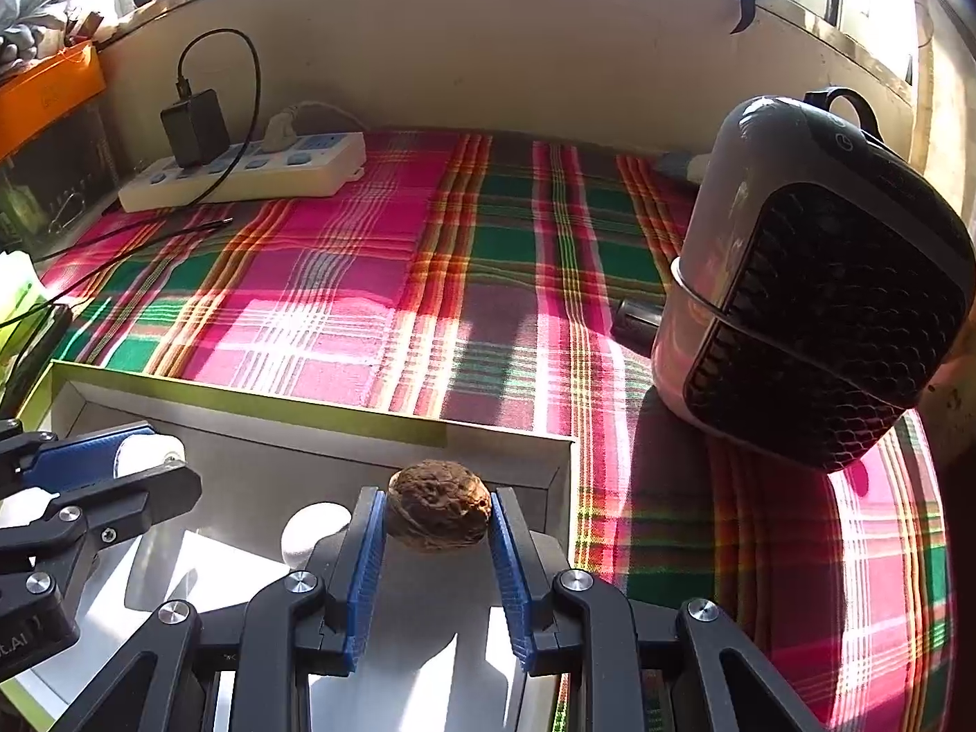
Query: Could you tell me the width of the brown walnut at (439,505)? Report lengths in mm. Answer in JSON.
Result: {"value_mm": 28}
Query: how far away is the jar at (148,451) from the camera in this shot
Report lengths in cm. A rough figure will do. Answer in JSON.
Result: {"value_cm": 12}
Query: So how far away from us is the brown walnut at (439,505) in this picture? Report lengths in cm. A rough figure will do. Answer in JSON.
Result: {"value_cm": 11}
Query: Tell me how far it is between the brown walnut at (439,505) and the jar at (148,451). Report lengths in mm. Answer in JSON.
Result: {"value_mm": 100}
